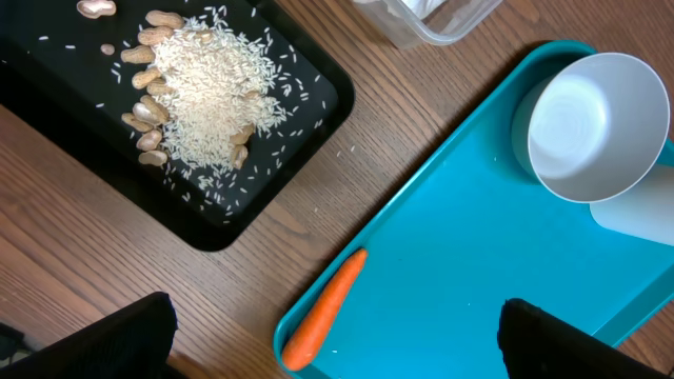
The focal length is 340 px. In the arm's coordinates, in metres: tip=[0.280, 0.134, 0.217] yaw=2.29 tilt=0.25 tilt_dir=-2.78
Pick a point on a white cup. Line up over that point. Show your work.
White cup: at (591, 120)
Spot straight below the gripper: (314, 173)
Gap right in the picture ≈ 0.256 m
Gap up in the picture ≈ 0.051 m
Picture right, in the arm's axes = (cos(yaw), sin(yaw)) = (cos(2.29), sin(2.29)) = (-0.659, 0.752)
Picture up, in the arm's axes = (-sin(yaw), cos(yaw)) = (-0.752, -0.659)
Move = gap right × picture right + gap up × picture up = 0.256 × (-0.659, 0.752) + 0.051 × (-0.752, -0.659) = (-0.207, 0.159) m
New position = tip + move = (0.280, 0.134) + (-0.207, 0.159) = (0.073, 0.293) m
Distance to move = √((-0.207)² + 0.159²) = 0.261 m
Lined up already (within 0.02 m)? 0.261 ≥ 0.02, so no
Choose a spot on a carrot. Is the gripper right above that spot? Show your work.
Carrot: at (302, 346)
Spot straight below the gripper: (314, 173)
Gap right in the picture ≈ -0.013 m
Gap up in the picture ≈ -0.160 m
Picture right, in the arm's axes = (cos(yaw), sin(yaw)) = (cos(2.29), sin(2.29)) = (-0.659, 0.752)
Picture up, in the arm's axes = (-sin(yaw), cos(yaw)) = (-0.752, -0.659)
Move = gap right × picture right + gap up × picture up = -0.013 × (-0.659, 0.752) + (-0.160) × (-0.752, -0.659) = (0.129, 0.096) m
New position = tip + move = (0.280, 0.134) + (0.129, 0.096) = (0.409, 0.230) m
Distance to move = √(0.129² + 0.096²) = 0.161 m
Lined up (within 0.02 m)? 0.161 ≥ 0.02, so no
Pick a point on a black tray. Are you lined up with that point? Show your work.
Black tray: at (59, 78)
Spot straight below the gripper: (314, 173)
Gap right in the picture ≈ -0.208 m
Gap up in the picture ≈ 0.080 m
Picture right, in the arm's axes = (cos(yaw), sin(yaw)) = (cos(2.29), sin(2.29)) = (-0.659, 0.752)
Picture up, in the arm's axes = (-sin(yaw), cos(yaw)) = (-0.752, -0.659)
Move = gap right × picture right + gap up × picture up = -0.208 × (-0.659, 0.752) + 0.080 × (-0.752, -0.659) = (0.077, -0.209) m
New position = tip + move = (0.280, 0.134) + (0.077, -0.209) = (0.357, -0.075) m
Distance to move = √(0.077² + (-0.209)²) = 0.223 m
Lined up (within 0.02 m)? 0.223 ≥ 0.02, so no
